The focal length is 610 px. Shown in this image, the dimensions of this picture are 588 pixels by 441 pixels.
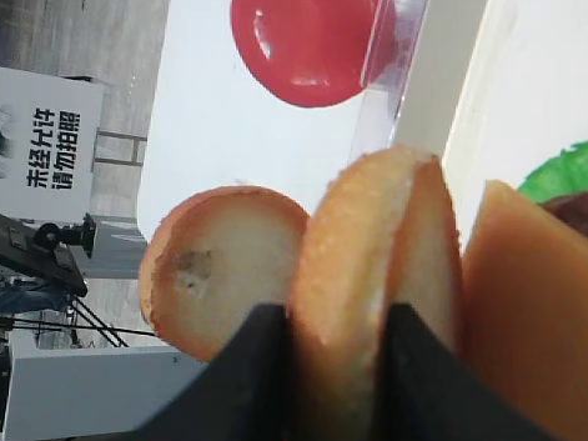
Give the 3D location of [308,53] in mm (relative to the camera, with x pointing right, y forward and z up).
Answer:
(7, 282, 77)

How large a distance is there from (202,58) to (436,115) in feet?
1.126

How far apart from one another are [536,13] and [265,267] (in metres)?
0.174

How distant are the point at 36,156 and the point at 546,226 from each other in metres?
2.643

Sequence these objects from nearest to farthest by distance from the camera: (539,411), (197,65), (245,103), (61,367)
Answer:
(539,411) < (245,103) < (197,65) < (61,367)

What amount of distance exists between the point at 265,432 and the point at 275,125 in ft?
1.185

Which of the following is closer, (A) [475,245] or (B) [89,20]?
(A) [475,245]

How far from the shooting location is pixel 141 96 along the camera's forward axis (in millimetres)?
3835

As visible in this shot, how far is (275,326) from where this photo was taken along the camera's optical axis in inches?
4.18

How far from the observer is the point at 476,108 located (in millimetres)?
254

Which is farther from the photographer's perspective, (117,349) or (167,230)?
(117,349)

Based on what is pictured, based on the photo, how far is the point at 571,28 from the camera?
21.6 centimetres

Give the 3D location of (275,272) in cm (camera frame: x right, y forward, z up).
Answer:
(-1.0, 32.1, -2.8)

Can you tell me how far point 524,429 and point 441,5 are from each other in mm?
213

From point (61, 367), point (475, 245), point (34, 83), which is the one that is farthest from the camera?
point (34, 83)

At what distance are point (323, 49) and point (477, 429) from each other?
23.4cm

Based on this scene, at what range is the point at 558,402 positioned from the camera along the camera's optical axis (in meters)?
0.144

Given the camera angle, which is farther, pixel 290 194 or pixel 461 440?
pixel 290 194

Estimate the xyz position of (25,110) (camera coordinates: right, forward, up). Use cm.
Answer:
(-104.5, 247.7, 43.0)

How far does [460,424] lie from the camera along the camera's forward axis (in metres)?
0.075

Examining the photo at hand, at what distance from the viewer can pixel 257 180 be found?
0.441 metres

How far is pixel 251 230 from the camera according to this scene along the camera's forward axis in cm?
31.0

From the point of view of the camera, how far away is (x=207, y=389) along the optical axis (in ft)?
0.284
